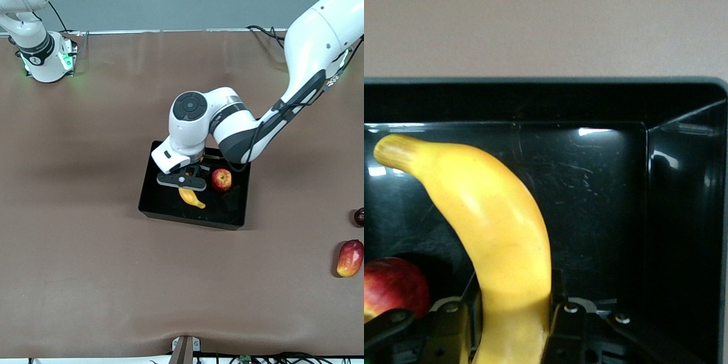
- 20 inches: is the box floor at (603, 197) farther than that from the camera? True or false?
- False.
- depth check: the banana at (498, 228) vs the apple at (369, 298), which is farther
- The apple.
- How far into the scene is the surface at (725, 239), counting from the camera, in inches? Roughly is fine. Say it as you would aloud.
- Seven inches.
- The surface at (471, 324) is how far from the camera, in inches? Roughly is fine. Say it as you would aloud.
- Five inches.
